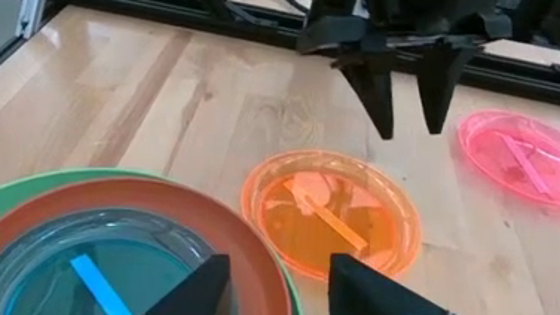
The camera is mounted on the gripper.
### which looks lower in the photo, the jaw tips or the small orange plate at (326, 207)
the jaw tips

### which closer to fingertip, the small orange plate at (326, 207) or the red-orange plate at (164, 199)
red-orange plate

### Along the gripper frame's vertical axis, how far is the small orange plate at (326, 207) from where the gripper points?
11.2 cm down

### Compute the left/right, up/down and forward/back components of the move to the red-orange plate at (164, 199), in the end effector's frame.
5.9 cm left / 7.1 cm down / 22.3 cm forward

